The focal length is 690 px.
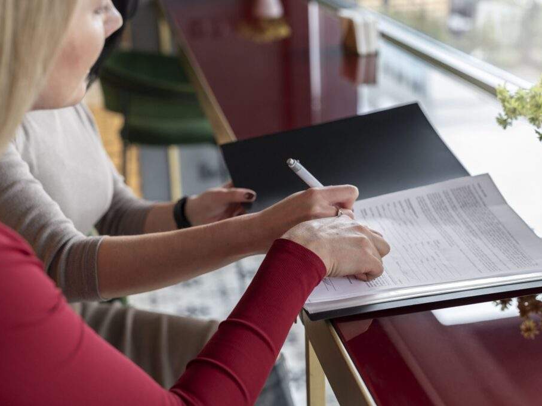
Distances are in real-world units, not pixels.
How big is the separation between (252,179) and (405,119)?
276 millimetres

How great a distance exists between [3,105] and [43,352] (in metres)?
0.22

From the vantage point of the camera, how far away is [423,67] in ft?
6.03

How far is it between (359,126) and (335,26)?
4.31ft

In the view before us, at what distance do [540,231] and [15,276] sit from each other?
689mm

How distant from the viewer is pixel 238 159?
106 cm

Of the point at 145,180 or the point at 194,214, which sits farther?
the point at 145,180

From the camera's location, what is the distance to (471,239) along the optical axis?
0.84 meters

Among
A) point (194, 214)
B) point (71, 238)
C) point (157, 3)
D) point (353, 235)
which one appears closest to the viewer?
point (353, 235)

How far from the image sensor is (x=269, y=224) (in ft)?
2.90

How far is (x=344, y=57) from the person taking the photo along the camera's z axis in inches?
78.4

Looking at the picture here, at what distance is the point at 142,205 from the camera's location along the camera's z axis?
1.33m

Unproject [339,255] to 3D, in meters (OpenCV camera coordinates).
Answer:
(0.08, 0.06, 0.77)

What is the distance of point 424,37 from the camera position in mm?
2168

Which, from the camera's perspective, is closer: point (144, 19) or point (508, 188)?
point (508, 188)

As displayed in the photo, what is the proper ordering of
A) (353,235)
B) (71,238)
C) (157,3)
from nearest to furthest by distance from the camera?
(353,235) < (71,238) < (157,3)

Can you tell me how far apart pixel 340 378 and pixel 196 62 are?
1489 millimetres

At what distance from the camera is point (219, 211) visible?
3.81ft

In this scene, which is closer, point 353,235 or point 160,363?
point 353,235

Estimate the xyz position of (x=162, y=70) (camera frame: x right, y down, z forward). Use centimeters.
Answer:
(-43, -53, 276)

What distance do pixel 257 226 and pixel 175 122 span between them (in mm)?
1462

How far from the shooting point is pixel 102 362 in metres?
0.61

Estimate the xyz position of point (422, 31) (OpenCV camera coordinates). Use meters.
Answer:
(0.49, -0.56, 2.22)
